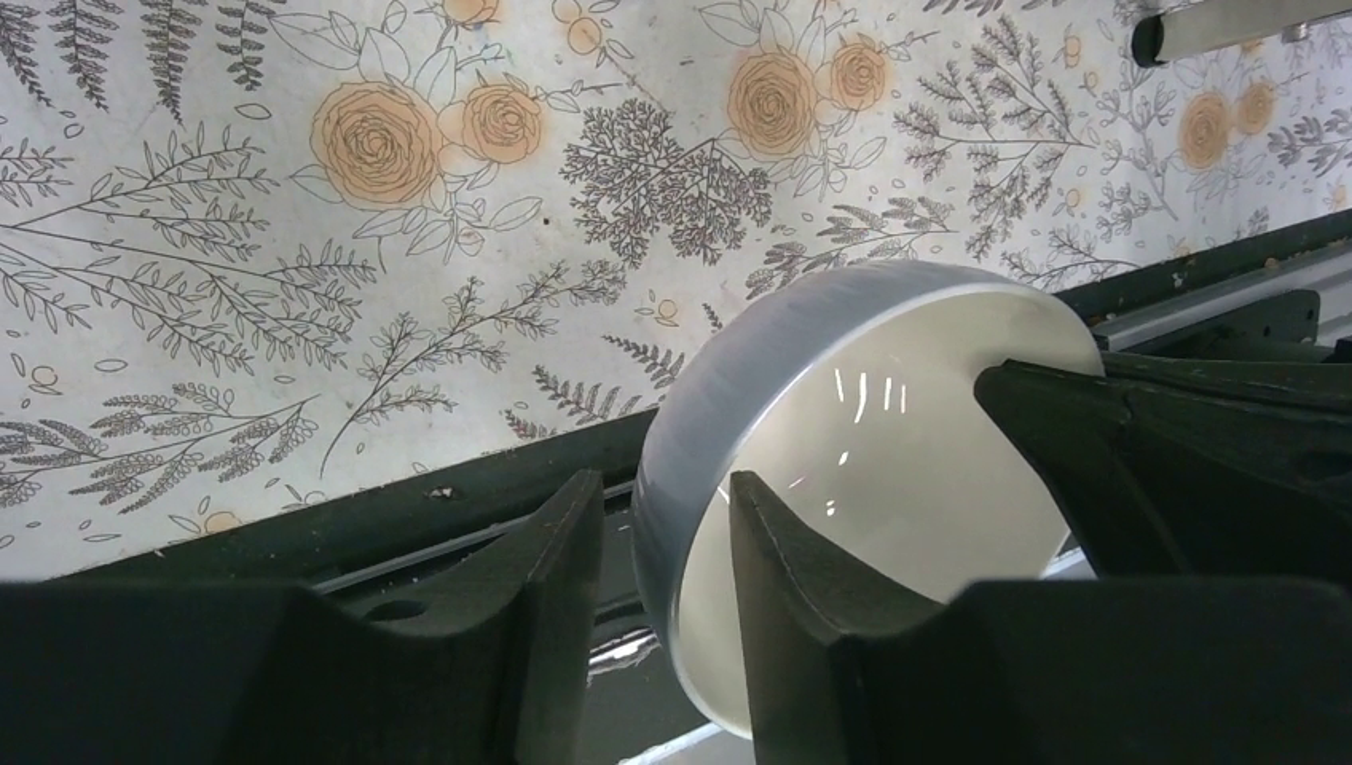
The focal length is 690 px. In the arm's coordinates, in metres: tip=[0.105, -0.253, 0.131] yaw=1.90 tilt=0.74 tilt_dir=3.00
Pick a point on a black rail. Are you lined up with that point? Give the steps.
Black rail: pixel (397, 512)
Where the gripper would land if lowered vertically: (549, 370)
Error right in the picture ≈ -0.058 m
Error up in the picture ≈ -0.050 m
Picture right, in the arm's axes = (cos(yaw), sin(yaw)) = (cos(1.90), sin(1.90)) = (-0.323, 0.946)
Picture up, in the arm's axes = (-sin(yaw), cos(yaw)) = (-0.946, -0.323)
Move = error right × picture right + error up × picture up = -0.058 × (-0.323, 0.946) + (-0.050) × (-0.946, -0.323) = (0.066, -0.039) m
Target = tip + move = (0.105, -0.253) + (0.066, -0.039) = (0.171, -0.292) m
Distance to move = √(0.066² + (-0.039)²) = 0.077 m
Lined up (within 0.02 m)? 0.077 ≥ 0.02, so no
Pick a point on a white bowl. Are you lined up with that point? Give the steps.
White bowl: pixel (893, 415)
Where the gripper would land if lowered vertically: (549, 370)
Error right in the picture ≈ 0.068 m
Error up in the picture ≈ 0.004 m
Picture right, in the arm's axes = (cos(yaw), sin(yaw)) = (cos(1.90), sin(1.90)) = (-0.323, 0.946)
Picture up, in the arm's axes = (-sin(yaw), cos(yaw)) = (-0.946, -0.323)
Move = error right × picture right + error up × picture up = 0.068 × (-0.323, 0.946) + 0.004 × (-0.946, -0.323) = (-0.026, 0.063) m
Target = tip + move = (0.105, -0.253) + (-0.026, 0.063) = (0.079, -0.190) m
Distance to move = √((-0.026)² + 0.063²) = 0.068 m
Lined up (within 0.02 m)? 0.068 ≥ 0.02, so no
